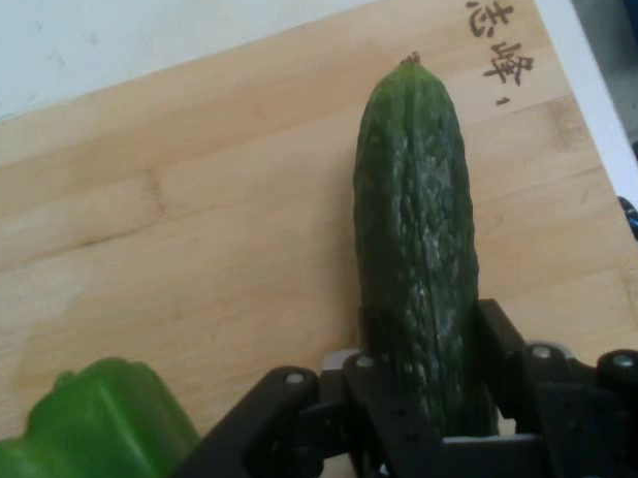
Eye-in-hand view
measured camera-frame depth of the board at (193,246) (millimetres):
222
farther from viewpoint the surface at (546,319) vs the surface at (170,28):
surface at (170,28)
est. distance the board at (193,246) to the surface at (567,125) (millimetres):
136
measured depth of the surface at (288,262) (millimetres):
216
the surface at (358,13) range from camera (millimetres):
232
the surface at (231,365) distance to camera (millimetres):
212
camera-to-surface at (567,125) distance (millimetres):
214
